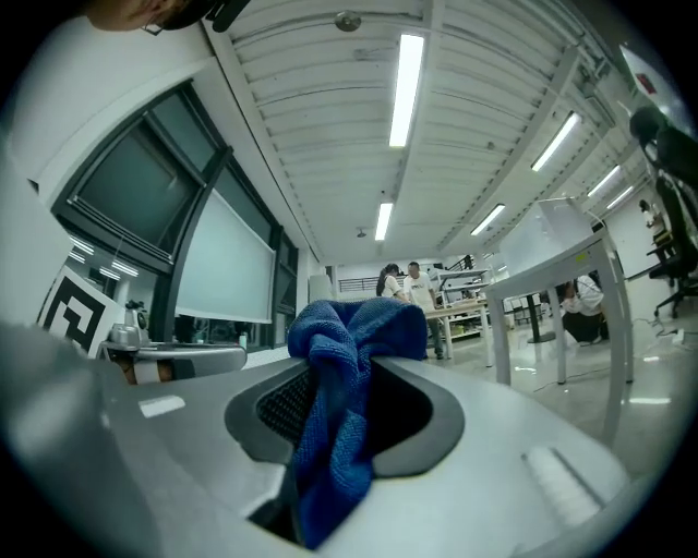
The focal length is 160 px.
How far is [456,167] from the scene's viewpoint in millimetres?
2085

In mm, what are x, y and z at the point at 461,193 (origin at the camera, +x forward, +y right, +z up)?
(2612, 2226, 1568)

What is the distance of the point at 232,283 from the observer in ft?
5.467

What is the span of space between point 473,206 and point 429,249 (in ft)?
6.061

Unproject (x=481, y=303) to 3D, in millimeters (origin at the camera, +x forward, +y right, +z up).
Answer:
(1520, 1500, -321)

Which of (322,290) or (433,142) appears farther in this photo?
(322,290)

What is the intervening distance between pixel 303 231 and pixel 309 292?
4.224ft

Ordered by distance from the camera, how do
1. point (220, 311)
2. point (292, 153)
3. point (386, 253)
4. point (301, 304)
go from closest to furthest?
point (220, 311) < point (292, 153) < point (301, 304) < point (386, 253)

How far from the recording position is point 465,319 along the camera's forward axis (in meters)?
3.625

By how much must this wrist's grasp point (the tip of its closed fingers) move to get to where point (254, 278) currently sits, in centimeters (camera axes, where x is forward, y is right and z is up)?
(201.0, -126.1, 0.0)

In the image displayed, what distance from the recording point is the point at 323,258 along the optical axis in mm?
4765

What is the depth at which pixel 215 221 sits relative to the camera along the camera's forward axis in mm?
1420

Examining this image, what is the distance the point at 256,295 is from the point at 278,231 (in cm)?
130.8

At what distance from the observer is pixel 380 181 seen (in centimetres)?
243.4

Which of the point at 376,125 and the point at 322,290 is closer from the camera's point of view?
the point at 376,125

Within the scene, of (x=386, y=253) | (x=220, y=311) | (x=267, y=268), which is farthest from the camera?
(x=386, y=253)

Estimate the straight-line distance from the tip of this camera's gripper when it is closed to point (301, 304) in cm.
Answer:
338.1

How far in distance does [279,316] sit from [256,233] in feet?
4.752

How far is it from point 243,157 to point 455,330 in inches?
200.85

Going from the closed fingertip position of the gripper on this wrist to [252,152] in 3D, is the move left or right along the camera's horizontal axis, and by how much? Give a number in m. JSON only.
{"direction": "left", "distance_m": 1.113}

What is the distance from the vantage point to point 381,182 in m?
2.457

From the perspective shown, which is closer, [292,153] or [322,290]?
[292,153]

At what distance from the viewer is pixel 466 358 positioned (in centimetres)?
193.6

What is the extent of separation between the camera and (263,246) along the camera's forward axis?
2.387 metres

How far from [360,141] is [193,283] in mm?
2430

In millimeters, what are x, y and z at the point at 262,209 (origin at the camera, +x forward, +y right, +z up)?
(2381, -1344, 1041)

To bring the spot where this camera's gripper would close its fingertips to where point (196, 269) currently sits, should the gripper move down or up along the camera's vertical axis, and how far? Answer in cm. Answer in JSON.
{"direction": "up", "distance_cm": 9.7}
